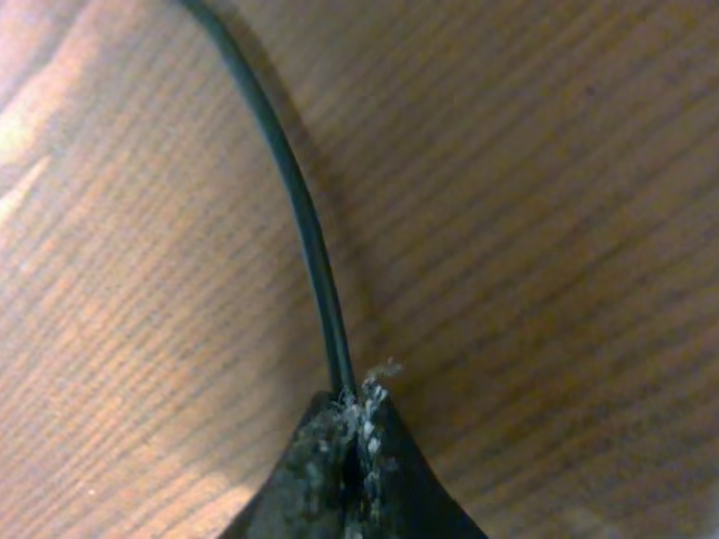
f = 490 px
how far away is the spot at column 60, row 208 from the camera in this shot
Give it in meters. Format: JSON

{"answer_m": 0.122}

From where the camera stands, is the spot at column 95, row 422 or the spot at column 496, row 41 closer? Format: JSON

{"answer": "spot at column 496, row 41"}

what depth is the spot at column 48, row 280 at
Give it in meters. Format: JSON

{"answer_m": 0.125}

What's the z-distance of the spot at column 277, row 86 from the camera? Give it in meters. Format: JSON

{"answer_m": 0.096}

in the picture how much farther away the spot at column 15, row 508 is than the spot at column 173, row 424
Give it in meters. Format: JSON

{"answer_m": 0.024}

